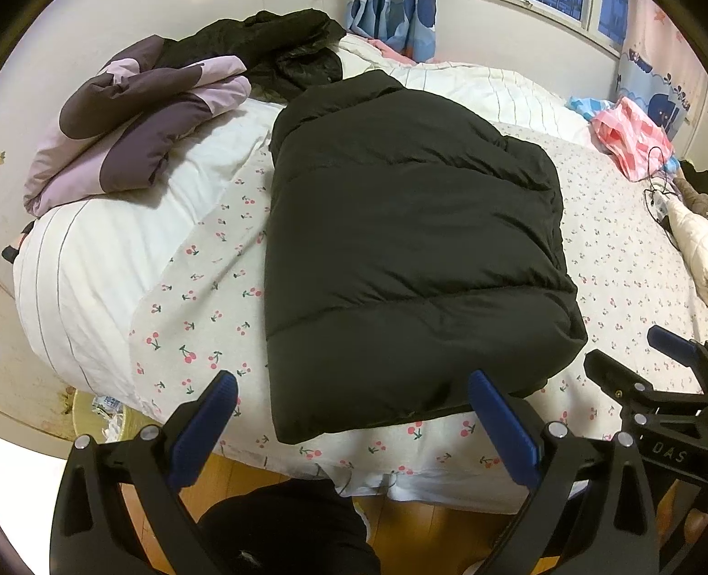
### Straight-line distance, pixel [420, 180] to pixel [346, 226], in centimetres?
5.9

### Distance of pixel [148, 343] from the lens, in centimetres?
18.9

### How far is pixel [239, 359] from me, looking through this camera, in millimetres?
206

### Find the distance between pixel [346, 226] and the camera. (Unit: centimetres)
15.6

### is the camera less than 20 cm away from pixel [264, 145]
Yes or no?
No.

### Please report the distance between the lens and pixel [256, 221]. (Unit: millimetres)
282

